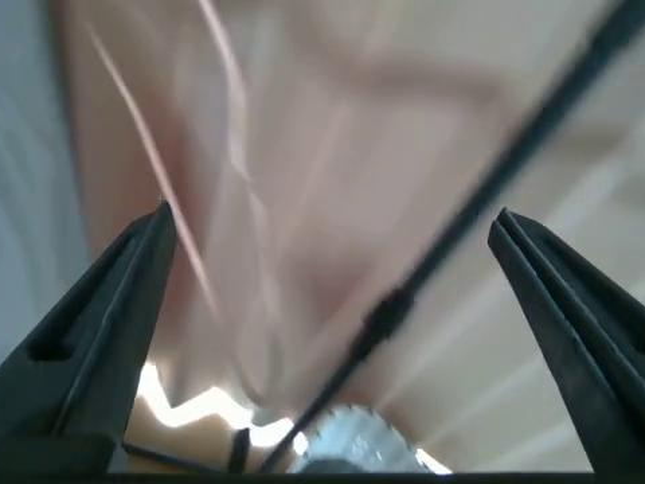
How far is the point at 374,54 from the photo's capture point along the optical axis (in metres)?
0.456

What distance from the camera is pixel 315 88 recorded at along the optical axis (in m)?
0.490

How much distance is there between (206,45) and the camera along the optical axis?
1.511ft

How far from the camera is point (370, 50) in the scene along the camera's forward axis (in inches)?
17.84

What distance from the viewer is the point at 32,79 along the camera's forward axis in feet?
1.532
